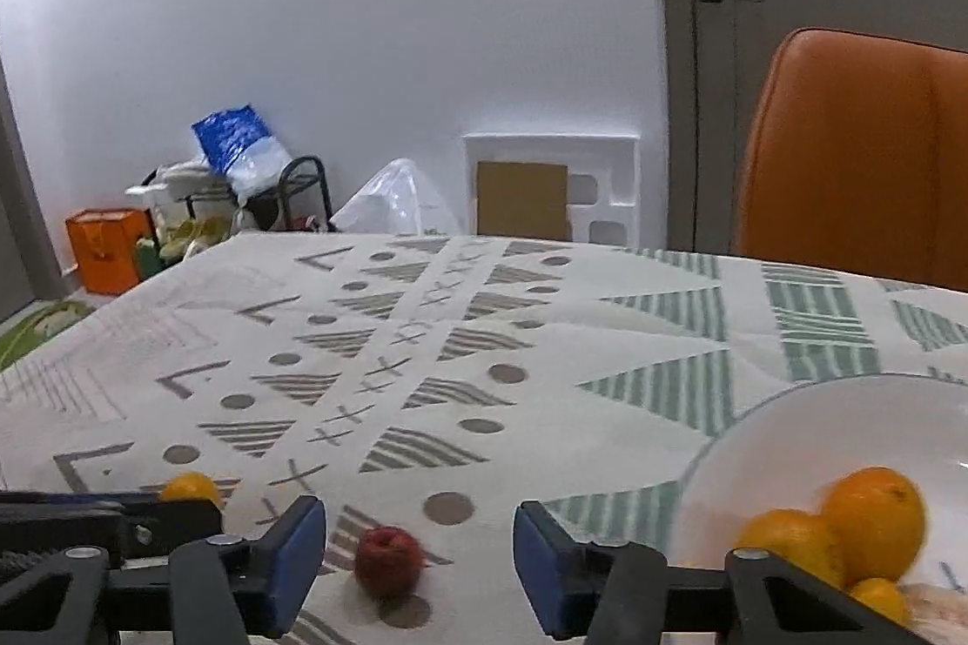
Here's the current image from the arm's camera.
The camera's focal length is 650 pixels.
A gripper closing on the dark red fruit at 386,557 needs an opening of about 2 centimeters.
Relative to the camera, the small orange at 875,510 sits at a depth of 16 centimeters.
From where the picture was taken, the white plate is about 19 centimeters away.
